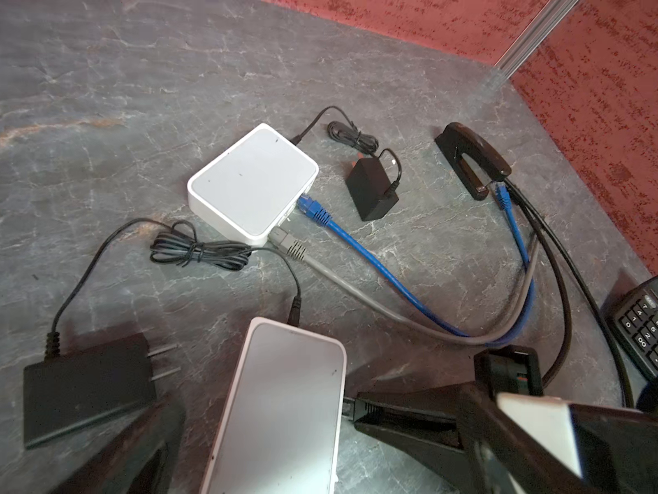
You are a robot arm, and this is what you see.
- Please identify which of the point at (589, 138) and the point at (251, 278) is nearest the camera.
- the point at (251, 278)
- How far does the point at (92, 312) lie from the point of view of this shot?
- about 166 mm
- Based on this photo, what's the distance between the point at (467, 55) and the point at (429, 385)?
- about 703 mm
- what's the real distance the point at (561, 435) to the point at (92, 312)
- about 232 mm
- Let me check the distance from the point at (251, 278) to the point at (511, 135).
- about 538 mm
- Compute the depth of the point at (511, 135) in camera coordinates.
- about 515 mm
